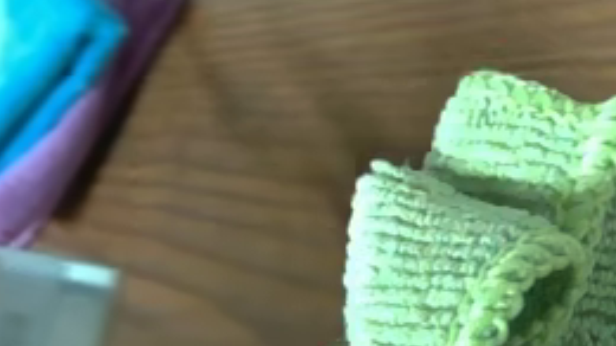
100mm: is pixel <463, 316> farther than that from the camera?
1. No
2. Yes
1
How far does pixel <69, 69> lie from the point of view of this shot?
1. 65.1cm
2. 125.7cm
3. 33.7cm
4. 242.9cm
3
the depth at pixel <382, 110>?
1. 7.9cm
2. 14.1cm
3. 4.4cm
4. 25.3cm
4
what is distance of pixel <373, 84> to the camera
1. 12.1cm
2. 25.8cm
2
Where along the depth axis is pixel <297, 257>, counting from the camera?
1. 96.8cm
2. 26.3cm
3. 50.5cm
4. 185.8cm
2
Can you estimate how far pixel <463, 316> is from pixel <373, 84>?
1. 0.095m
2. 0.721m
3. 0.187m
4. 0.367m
3
